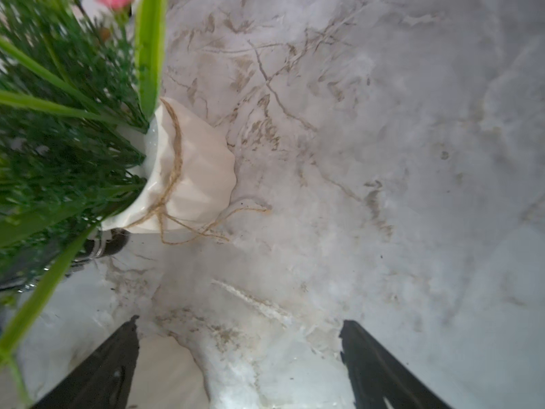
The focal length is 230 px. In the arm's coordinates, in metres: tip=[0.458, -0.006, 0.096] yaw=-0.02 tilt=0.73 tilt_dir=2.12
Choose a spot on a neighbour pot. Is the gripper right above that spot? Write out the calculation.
Neighbour pot: pixel (198, 199)
Where the gripper would land: (288, 293)
Gap right in the picture ≈ -0.047 m
Gap up in the picture ≈ 0.060 m
Picture right, in the arm's axes = (cos(yaw), sin(yaw)) = (cos(-0.02), sin(-0.02)) = (1.000, -0.020)
Picture up, in the arm's axes = (-sin(yaw), cos(yaw)) = (0.020, 1.000)
Move = gap right × picture right + gap up × picture up = -0.047 × (1.000, -0.020) + 0.060 × (0.020, 1.000) = (-0.046, 0.061) m
Goal = tip + move = (0.458, -0.006) + (-0.046, 0.061) = (0.412, 0.055) m
Distance to move = √((-0.046)² + 0.061²) = 0.076 m
Lined up (within 0.02 m)? 0.076 ≥ 0.02, so no
